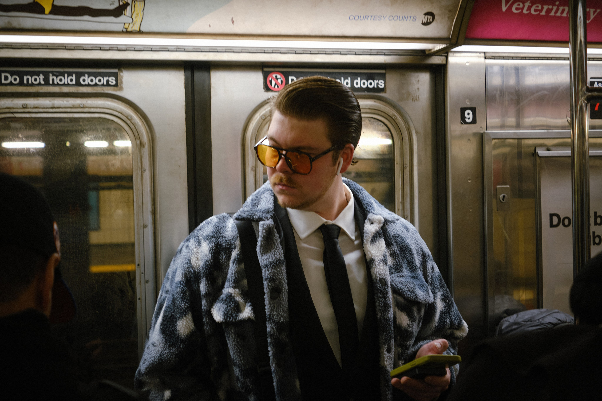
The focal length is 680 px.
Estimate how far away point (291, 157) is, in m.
1.36
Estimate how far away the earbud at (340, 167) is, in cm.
136.2
